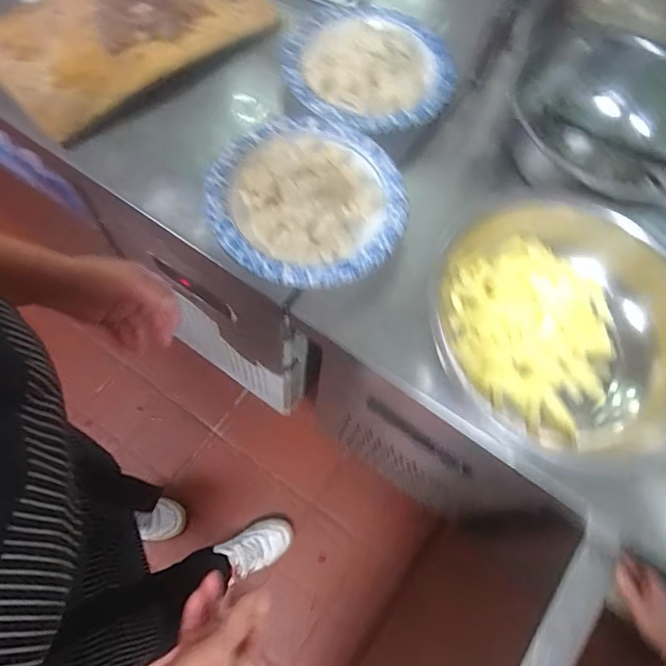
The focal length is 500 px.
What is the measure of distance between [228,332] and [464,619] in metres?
0.747

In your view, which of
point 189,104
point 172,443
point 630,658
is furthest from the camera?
point 172,443

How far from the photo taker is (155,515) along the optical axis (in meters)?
1.119

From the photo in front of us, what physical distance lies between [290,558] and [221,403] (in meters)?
0.382

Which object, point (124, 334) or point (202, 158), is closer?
point (124, 334)

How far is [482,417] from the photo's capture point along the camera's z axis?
50.3 centimetres

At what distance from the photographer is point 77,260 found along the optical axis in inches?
17.75

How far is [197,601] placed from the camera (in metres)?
0.443

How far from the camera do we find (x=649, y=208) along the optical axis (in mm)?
512

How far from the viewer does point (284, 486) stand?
1.202 metres

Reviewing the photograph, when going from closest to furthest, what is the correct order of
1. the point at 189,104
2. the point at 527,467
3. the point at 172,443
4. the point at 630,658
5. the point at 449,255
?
the point at 527,467 → the point at 449,255 → the point at 189,104 → the point at 630,658 → the point at 172,443

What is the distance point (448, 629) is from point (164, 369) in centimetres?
84.8

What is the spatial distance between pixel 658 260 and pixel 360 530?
2.894 ft

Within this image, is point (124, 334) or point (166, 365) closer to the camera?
point (124, 334)

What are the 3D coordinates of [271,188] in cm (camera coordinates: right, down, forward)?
(-6.7, -15.9, 54.3)

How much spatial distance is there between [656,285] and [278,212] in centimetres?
39.4

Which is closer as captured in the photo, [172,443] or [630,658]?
[630,658]

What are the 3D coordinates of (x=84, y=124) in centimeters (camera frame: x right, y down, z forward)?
(-30.1, -25.3, 59.5)

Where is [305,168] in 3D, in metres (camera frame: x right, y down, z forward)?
(-0.030, -0.177, 0.528)

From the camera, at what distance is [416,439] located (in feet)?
2.322

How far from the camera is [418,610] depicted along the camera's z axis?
107.7cm

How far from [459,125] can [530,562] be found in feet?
2.797

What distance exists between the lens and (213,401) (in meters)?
1.244
